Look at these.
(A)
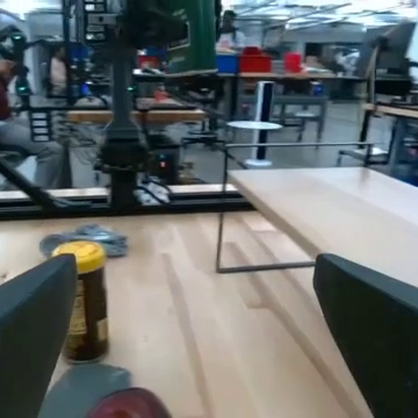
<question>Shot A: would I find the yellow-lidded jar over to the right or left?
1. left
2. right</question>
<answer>1</answer>
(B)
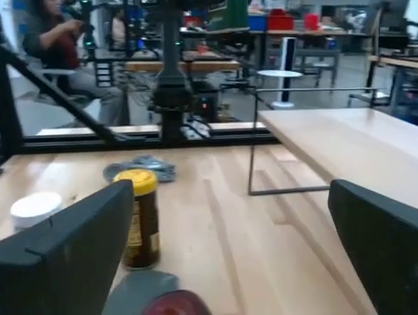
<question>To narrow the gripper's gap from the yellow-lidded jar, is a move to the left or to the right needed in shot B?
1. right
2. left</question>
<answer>2</answer>
